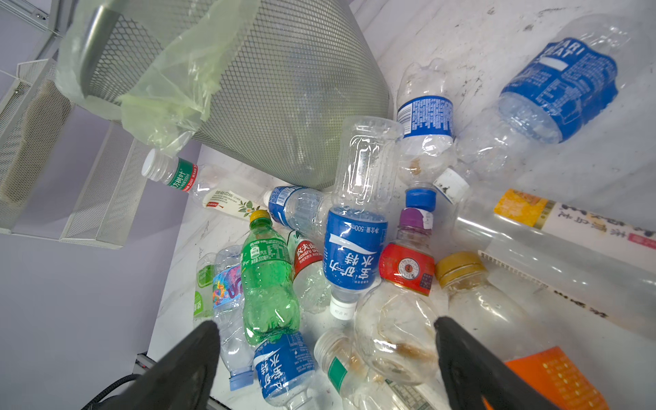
Query: In image coordinates where y increases downward, which object has the bigger y value: the blue-labelled bottle near [356, 225] or the green bottle near [272, 311]?
Result: the green bottle
Query: Would the green bottle near [272, 311] survive a crop that discards everything to the right of the gripper?
Result: yes
